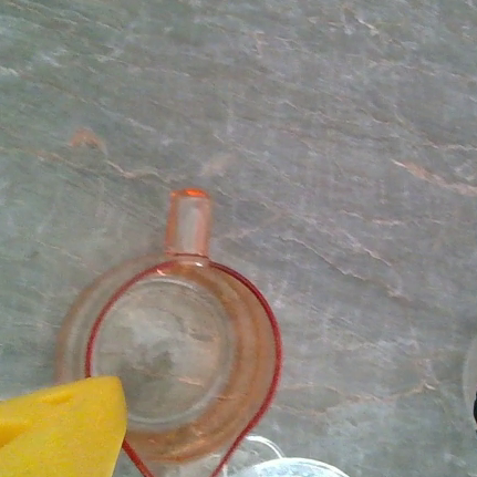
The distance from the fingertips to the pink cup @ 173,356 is 17.0 cm.
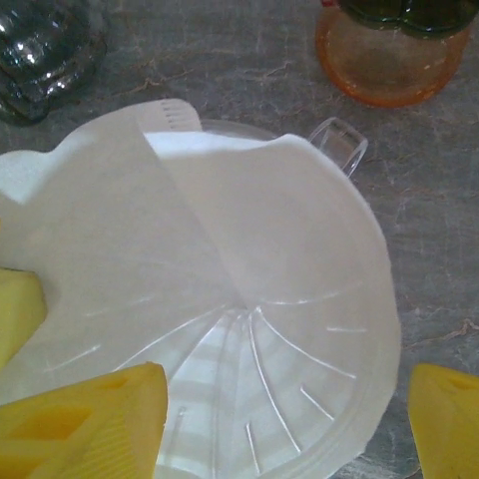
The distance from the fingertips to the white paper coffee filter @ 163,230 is 6.1 cm.
